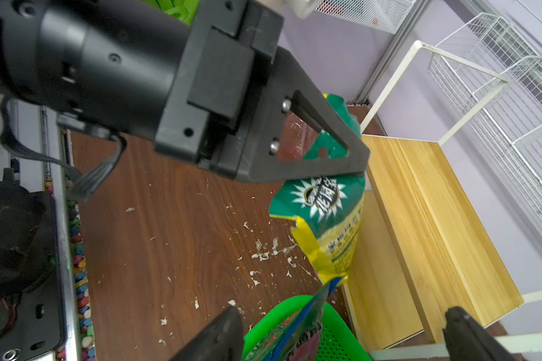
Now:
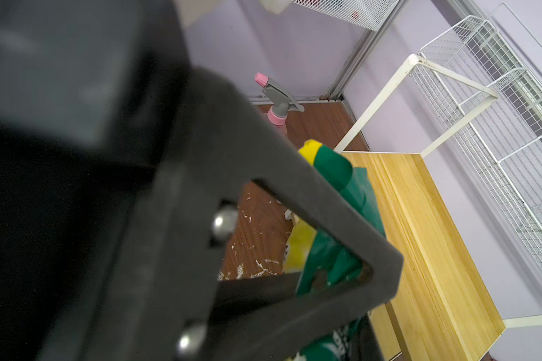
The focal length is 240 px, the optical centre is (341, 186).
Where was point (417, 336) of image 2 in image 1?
[428, 289]
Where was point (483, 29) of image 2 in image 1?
[497, 25]
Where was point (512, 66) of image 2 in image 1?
[527, 55]
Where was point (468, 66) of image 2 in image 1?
[486, 60]
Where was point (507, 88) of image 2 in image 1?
[524, 78]
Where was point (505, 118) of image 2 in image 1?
[524, 107]
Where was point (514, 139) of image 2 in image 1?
[532, 123]
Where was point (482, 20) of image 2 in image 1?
[496, 17]
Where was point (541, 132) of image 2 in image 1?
out of view
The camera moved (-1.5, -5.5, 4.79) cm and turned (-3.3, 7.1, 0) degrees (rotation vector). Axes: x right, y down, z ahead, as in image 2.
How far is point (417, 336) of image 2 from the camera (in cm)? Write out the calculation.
In image 1: (428, 289)
Lens distortion: small, but non-square pixels can throw off triangulation
Depth by eye ≈ 26.7 cm
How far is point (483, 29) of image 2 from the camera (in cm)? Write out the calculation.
In image 1: (497, 25)
Lens distortion: small, but non-square pixels can throw off triangulation
Depth by eye ≈ 47.2 cm
